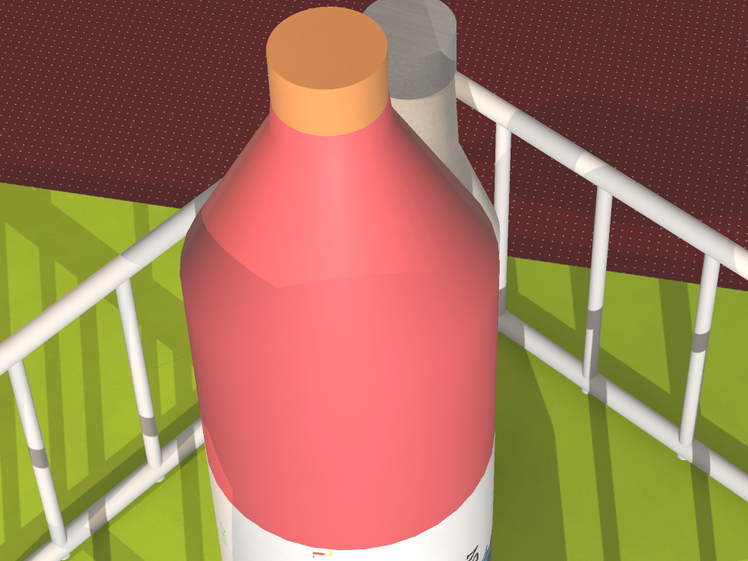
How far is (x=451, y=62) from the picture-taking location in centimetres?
63.4

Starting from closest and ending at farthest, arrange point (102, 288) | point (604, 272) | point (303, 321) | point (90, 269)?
point (303, 321)
point (102, 288)
point (604, 272)
point (90, 269)

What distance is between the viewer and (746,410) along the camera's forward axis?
2.692ft

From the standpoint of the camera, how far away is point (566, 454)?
809 millimetres

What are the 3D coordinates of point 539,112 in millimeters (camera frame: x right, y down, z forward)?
(152, -154, 1900)

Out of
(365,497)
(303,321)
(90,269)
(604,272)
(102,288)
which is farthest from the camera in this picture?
(90,269)

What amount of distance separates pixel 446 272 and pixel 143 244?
0.658 ft

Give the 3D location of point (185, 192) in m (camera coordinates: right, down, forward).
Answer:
(-0.168, -0.079, 1.846)

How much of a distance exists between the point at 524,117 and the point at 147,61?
4.088 feet

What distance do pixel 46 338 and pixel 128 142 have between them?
120.8 centimetres

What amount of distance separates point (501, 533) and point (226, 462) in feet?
0.710

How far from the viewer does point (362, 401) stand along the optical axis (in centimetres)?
54.6

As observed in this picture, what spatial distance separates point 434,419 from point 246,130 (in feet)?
4.429

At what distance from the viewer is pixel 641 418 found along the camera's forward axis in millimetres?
808

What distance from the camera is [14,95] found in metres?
1.934

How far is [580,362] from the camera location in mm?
826

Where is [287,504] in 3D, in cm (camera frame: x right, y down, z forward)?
(-2.5, 6.4, 58.6)

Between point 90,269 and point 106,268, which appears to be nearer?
point 106,268

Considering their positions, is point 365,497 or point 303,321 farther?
point 365,497

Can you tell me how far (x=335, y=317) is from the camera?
0.533 m

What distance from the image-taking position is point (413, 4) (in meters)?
0.638

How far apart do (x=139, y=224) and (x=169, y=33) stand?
3.657 feet
